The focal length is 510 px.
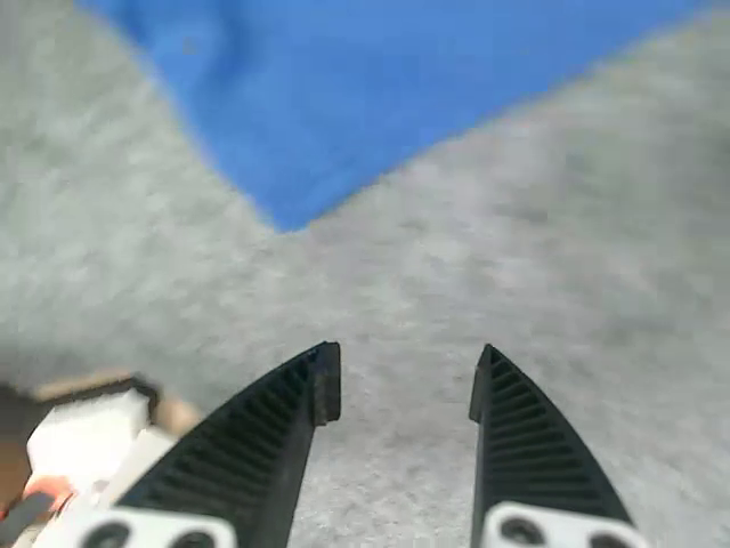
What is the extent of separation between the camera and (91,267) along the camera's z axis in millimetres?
215

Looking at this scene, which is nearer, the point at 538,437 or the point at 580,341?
the point at 538,437

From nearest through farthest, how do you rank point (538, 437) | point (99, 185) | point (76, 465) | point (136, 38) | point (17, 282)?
point (538, 437), point (136, 38), point (99, 185), point (17, 282), point (76, 465)

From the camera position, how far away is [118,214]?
7.98 inches

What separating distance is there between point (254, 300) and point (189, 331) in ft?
0.117

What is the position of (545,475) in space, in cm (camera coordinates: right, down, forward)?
(2.8, 3.4, 8.6)

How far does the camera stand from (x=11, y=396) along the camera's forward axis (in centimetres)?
25.3

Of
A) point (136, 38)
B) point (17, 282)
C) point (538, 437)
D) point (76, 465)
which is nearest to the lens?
point (538, 437)

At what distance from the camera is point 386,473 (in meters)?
0.264

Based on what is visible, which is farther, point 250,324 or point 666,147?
point 250,324

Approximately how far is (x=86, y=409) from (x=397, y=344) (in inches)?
6.02

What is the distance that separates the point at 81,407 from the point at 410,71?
0.705ft

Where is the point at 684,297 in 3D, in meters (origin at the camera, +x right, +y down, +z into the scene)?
(0.121, 0.009, 0.203)

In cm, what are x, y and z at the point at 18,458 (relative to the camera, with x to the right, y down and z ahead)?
(-19.1, 9.8, 27.3)

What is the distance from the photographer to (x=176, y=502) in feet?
0.260

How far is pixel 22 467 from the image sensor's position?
0.902 feet

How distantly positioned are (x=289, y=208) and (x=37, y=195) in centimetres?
9.9

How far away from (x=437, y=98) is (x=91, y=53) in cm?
11.9

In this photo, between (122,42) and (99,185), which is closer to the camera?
(122,42)

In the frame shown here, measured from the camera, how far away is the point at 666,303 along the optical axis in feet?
0.671

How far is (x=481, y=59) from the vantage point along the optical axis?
6.64 inches

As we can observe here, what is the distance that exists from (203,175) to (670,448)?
23.8cm

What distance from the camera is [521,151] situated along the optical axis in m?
0.181
